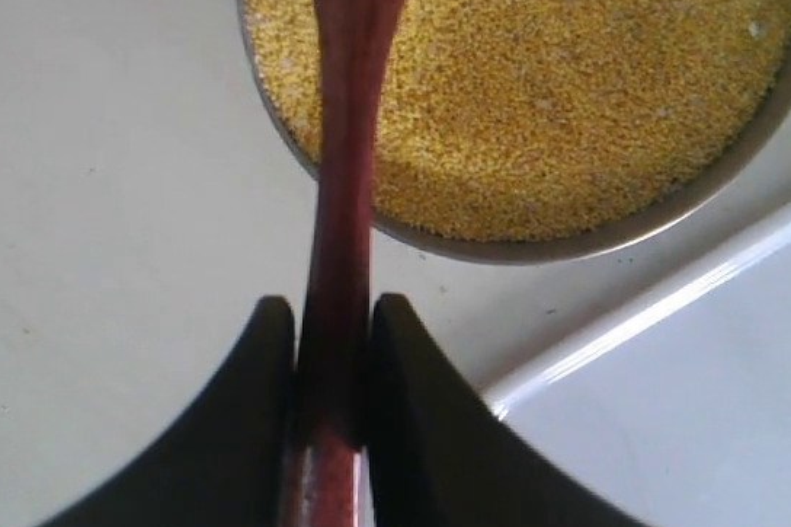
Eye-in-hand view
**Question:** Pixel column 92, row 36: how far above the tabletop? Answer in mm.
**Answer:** 0

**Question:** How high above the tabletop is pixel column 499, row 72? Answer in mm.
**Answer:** 51

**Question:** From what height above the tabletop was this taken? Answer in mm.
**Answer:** 260

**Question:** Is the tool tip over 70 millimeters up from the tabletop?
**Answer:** yes

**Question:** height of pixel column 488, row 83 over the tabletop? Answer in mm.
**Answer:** 52

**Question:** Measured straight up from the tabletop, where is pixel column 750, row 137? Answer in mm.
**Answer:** 68

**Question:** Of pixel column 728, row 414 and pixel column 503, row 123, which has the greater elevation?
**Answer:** pixel column 503, row 123

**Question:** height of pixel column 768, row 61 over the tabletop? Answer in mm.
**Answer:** 65

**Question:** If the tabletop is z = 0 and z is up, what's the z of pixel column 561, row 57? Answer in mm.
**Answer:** 54

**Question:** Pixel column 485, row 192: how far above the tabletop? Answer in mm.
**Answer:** 62

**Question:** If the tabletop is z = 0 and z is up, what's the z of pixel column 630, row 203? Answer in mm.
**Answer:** 61

